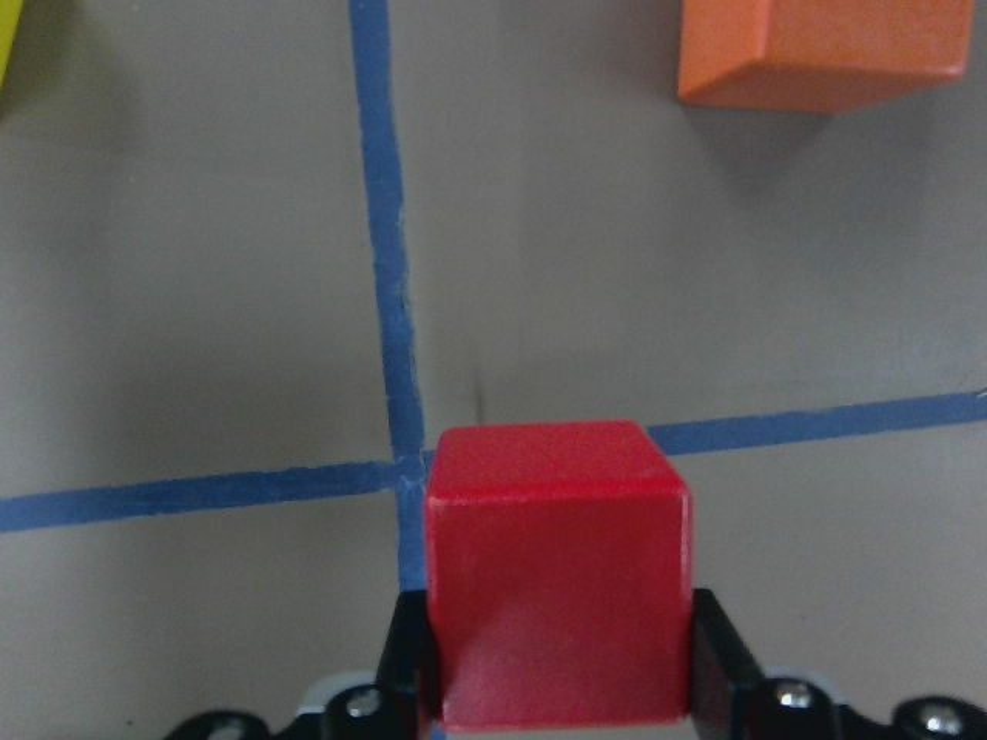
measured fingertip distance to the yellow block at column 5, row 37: 19 centimeters
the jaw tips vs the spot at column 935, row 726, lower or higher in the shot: higher
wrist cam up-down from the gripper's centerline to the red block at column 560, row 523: 3 centimeters up
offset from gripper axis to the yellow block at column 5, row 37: 13 centimeters left, then 13 centimeters up
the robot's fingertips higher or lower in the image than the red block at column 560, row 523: lower
